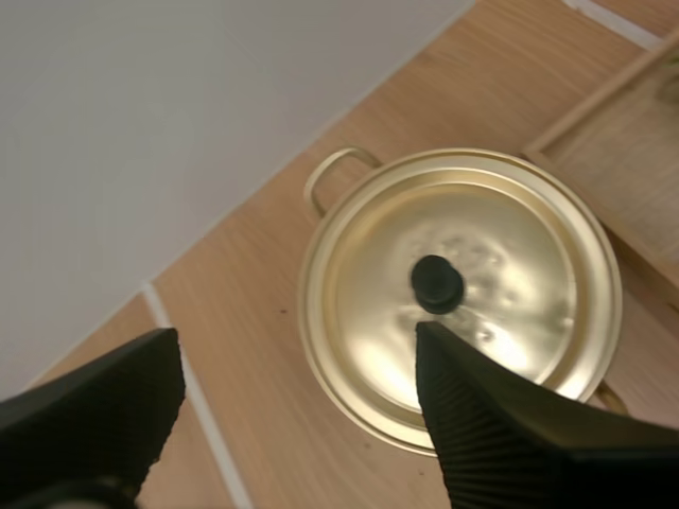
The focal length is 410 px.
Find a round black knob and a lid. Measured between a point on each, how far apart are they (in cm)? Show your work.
Round black knob: pixel (437, 283), depth ≈ 20.4 cm
Lid: pixel (532, 294), depth ≈ 21.3 cm
Offset in the image plane ≈ 5.2 cm
Depth offset = 21.3 − 20.4 = 0.9 cm
Straight-line distance = √(offset in the image plane² + depth offset²) = √(5.2² + 0.9²) = 5.3 cm
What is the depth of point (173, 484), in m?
0.332
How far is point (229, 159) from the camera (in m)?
0.348
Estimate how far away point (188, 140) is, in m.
0.312
